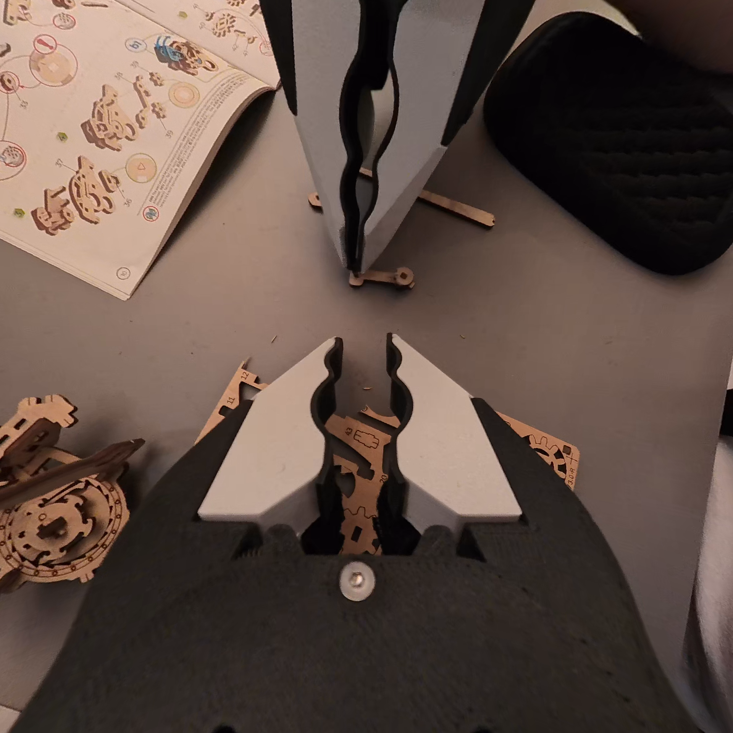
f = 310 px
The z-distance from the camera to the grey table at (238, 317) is 0.16 m.
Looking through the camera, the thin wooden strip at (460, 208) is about 0.18 m away.
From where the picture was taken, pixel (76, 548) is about 0.12 m away.
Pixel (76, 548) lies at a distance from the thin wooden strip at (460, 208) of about 0.25 m.
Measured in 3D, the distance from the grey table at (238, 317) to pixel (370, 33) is 0.13 m.
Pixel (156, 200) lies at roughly 0.16 m from the camera.
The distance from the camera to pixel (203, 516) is 0.06 m.
